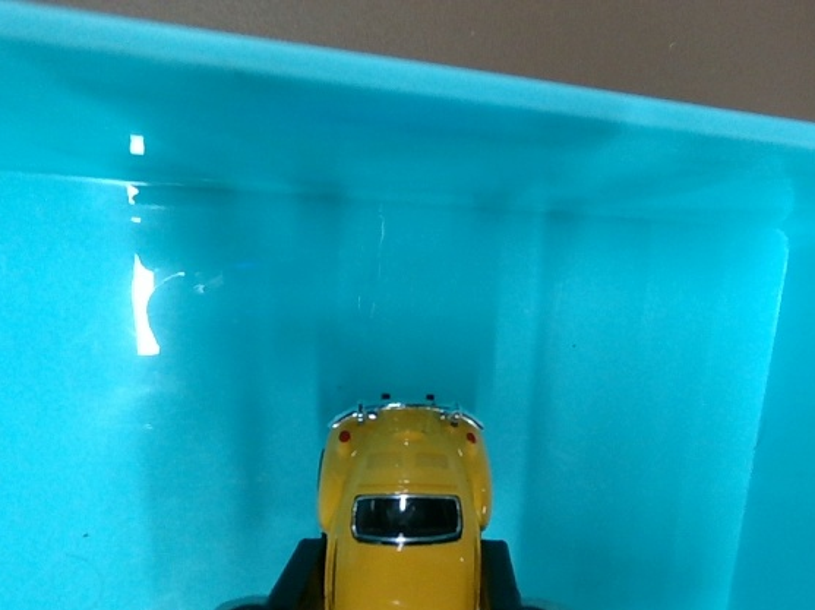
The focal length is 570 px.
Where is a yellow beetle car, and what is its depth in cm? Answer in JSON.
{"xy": [406, 476], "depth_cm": 14.1}
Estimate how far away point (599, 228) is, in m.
0.193
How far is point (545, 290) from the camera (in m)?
0.193
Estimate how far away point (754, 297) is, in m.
0.220
